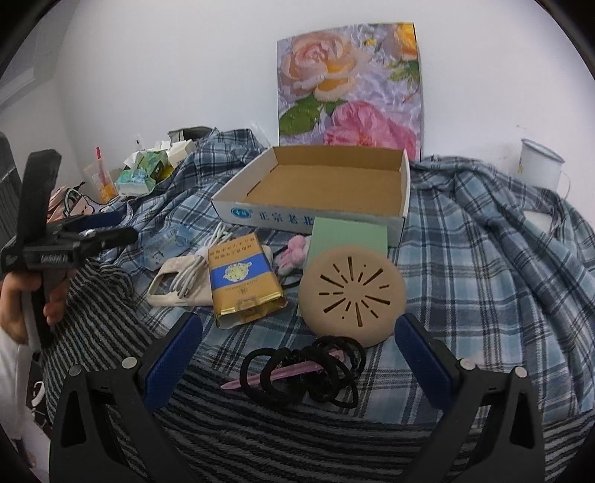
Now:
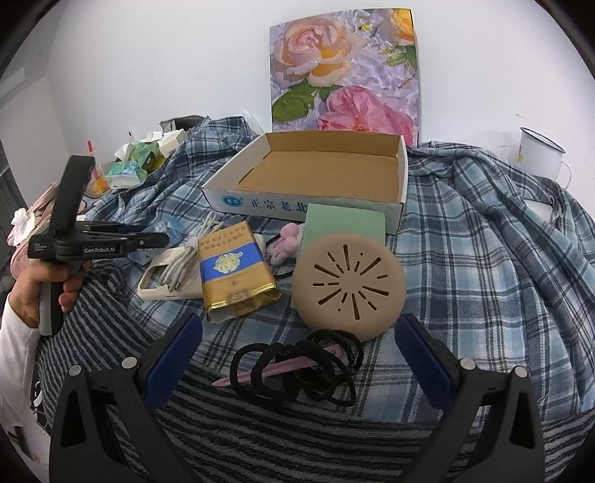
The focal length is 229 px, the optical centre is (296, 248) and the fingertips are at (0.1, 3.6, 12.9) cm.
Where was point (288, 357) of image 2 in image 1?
[295, 361]
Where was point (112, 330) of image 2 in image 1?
[122, 334]
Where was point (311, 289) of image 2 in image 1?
[317, 298]
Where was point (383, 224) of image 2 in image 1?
[385, 237]
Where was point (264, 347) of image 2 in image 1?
[272, 352]
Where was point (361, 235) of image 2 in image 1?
[364, 248]
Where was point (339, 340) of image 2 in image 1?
[343, 346]
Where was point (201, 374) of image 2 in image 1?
[210, 377]
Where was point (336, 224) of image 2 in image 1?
[341, 237]
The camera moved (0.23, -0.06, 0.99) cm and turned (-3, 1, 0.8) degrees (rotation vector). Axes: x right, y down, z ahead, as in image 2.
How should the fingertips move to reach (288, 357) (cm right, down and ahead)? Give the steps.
Same point in image 1: (295, 361)
Lens distortion: too large to triangulate
Depth ~ 13.3 cm
Right of the camera ~ -0.5 cm
Down from the camera ~ 6.9 cm
From the fingertips = (right, down, depth) - fingertips = (-0.5, 6.9, 13.3) - (0.1, 3.6, 12.9) = (-0.6, 3.3, 0.4) cm
Between the fingers? no
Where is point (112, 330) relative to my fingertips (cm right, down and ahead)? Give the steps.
Same point in image 1: (122, 334)
Lens distortion: too large to triangulate
Depth ~ 14.2 cm
Right of the camera ~ -16.2 cm
Down from the camera ~ 7.2 cm
From the fingertips = (right, down, depth) - fingertips = (-16.2, 7.2, 14.2) - (0.1, 3.6, 12.9) = (-16.3, 3.6, 1.3) cm
Between the fingers? no
